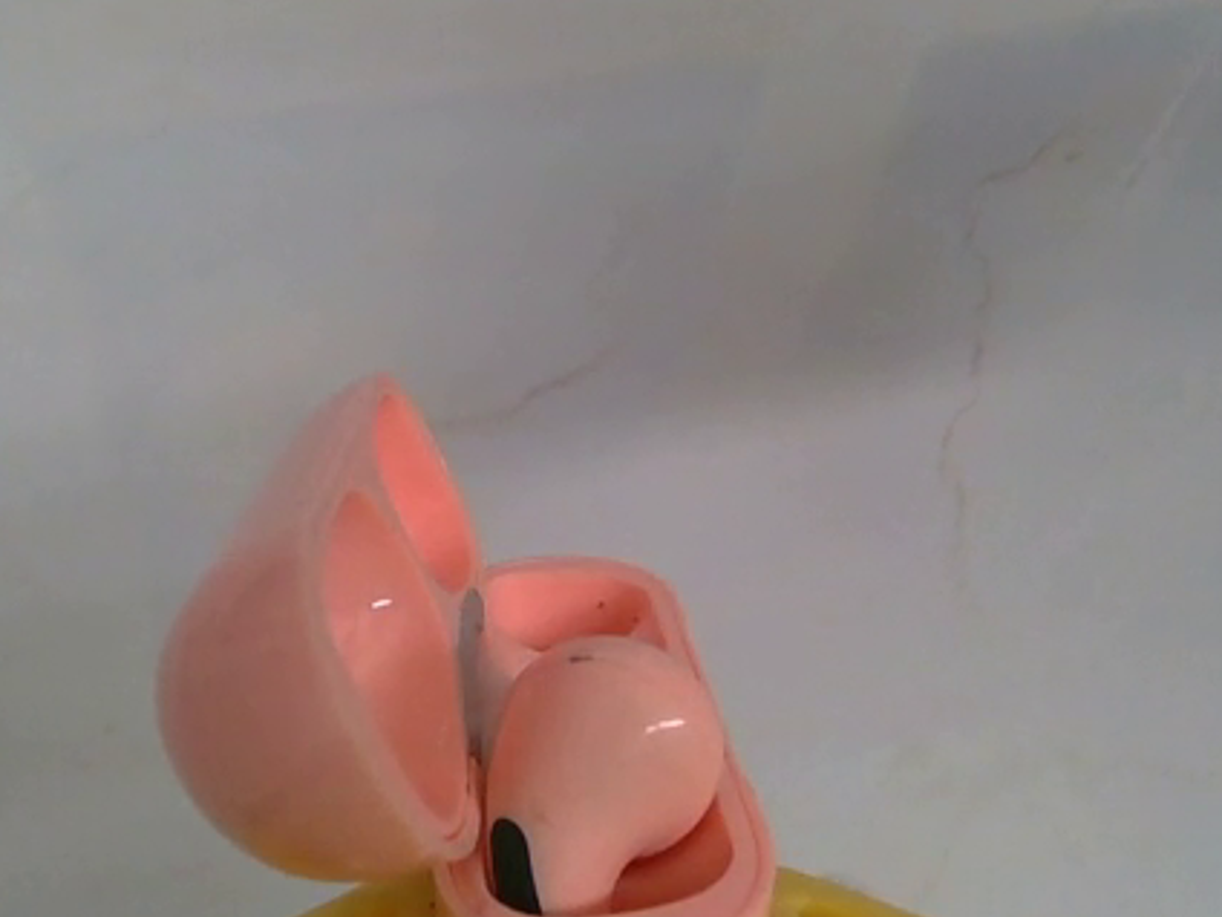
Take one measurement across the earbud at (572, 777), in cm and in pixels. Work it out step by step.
Real size ≈ 1.5 cm
Edge pixels: (488, 777), (719, 777)
Size in pixels = 719 − 488 = 231 px
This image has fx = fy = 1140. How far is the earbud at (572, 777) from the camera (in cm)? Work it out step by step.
Distance from the camera = focal length × real size / size in pixels = 1140 × 1.5 / 231 = 7.4 cm
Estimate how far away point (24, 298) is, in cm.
30.7
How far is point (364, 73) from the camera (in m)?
0.394
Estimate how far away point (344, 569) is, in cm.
7.6
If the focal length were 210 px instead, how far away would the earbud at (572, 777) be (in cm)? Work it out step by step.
Distance from the camera = focal length × real size / size in pixels = 210 × 1.5 / 231 = 1.4 cm
